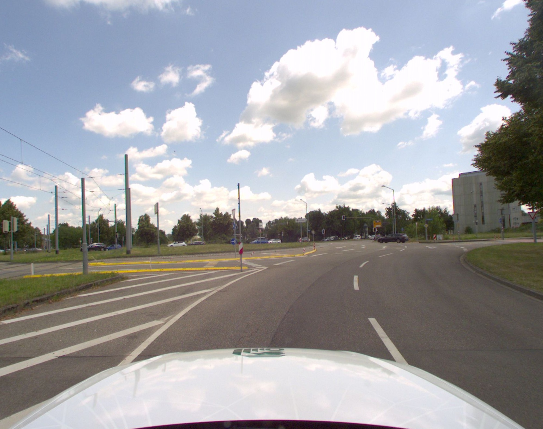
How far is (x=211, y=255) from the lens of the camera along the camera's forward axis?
22957 millimetres

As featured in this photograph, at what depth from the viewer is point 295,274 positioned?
12.2 m

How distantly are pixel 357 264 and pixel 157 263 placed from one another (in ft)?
36.5

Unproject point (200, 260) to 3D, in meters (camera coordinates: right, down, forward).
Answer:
(-4.34, 2.72, 18.70)

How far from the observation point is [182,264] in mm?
16832

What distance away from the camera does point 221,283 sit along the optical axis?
10004 millimetres

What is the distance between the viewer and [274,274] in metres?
12.2

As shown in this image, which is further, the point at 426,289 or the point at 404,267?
the point at 404,267

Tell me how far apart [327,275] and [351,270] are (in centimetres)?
205

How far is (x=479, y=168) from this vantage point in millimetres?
14941

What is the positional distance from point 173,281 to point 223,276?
193 centimetres

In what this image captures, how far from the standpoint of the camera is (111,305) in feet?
22.5

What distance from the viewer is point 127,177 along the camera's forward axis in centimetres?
2662

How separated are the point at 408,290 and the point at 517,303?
2289 millimetres

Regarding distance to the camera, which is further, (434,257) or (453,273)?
(434,257)

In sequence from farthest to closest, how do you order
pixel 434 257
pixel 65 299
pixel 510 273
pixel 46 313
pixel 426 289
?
pixel 434 257 → pixel 510 273 → pixel 426 289 → pixel 65 299 → pixel 46 313

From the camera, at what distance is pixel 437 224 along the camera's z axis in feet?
198

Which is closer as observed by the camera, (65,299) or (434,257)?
(65,299)

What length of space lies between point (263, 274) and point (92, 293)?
597 cm

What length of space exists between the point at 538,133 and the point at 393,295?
327 inches

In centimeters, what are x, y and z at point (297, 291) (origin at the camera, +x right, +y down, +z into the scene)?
(69, 209, 864)

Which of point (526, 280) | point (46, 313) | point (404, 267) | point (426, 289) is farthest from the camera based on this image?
point (404, 267)

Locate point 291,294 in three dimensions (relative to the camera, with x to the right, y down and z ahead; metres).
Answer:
(0.50, 2.04, 8.06)
